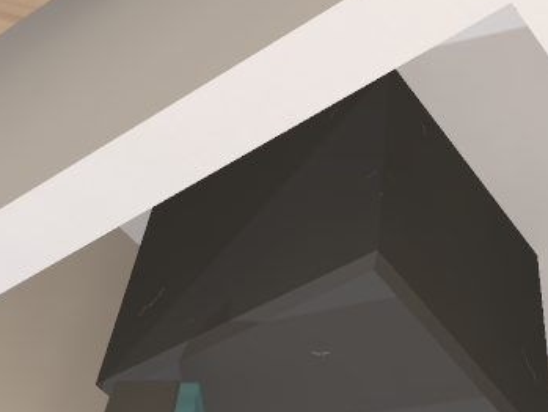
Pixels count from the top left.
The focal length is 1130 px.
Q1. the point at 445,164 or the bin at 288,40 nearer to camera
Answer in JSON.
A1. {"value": "bin at 288,40"}

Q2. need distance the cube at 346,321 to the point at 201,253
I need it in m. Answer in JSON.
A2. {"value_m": 0.025}

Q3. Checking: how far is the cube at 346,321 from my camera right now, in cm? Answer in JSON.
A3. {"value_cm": 11.7}

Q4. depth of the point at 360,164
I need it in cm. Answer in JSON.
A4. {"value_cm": 12.6}

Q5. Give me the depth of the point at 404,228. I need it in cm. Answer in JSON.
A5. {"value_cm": 12.0}

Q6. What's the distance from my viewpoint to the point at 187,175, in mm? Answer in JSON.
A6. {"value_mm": 95}

